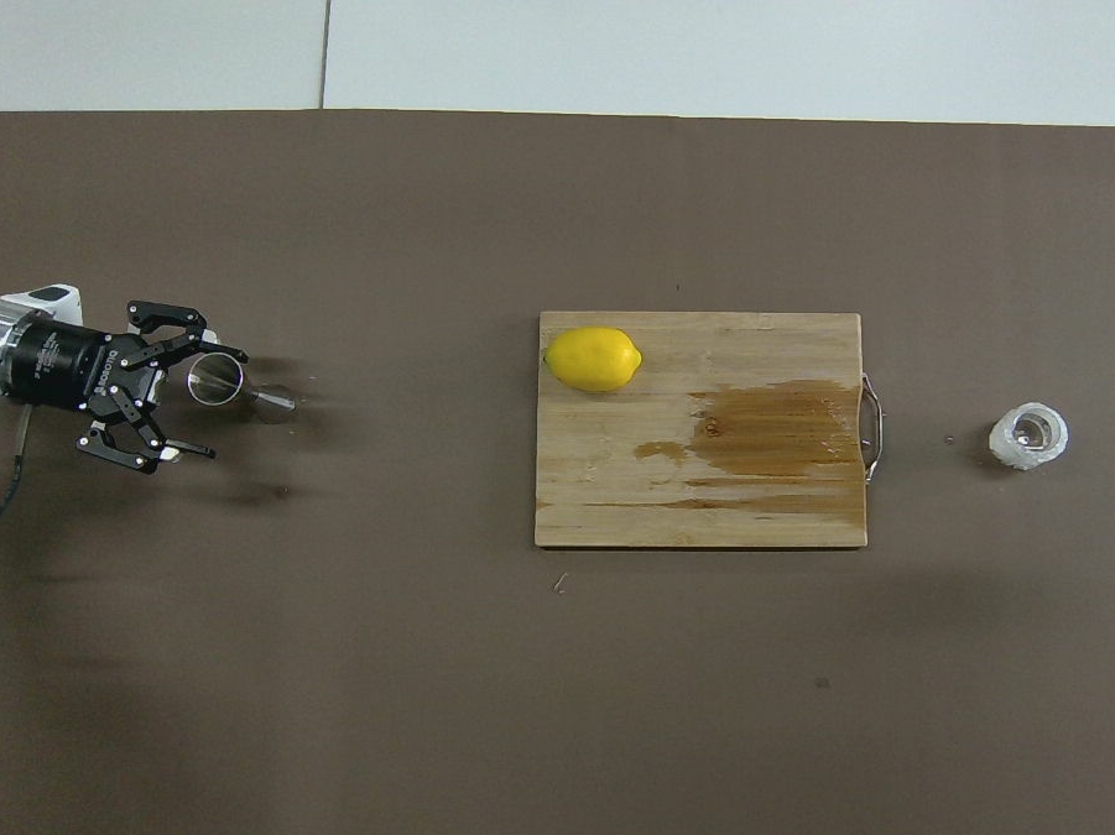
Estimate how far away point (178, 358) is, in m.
0.782
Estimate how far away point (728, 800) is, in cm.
83.1
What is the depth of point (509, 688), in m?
0.847
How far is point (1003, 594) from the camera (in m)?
0.861
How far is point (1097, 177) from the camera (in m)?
0.927
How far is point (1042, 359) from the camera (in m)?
0.895
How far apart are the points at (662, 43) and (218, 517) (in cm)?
69.5
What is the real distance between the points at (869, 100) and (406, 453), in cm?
63.3
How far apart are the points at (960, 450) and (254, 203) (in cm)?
79.9
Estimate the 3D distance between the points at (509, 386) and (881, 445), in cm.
39.5
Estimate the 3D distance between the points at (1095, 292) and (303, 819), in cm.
96.7
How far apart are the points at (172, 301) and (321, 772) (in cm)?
51.1
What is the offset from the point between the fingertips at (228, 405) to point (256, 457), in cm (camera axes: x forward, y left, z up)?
8.2, 1.4, -4.9
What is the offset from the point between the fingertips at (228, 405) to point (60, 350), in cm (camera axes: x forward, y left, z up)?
-5.3, 11.7, 4.4
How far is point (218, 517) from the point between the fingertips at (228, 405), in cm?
14.3
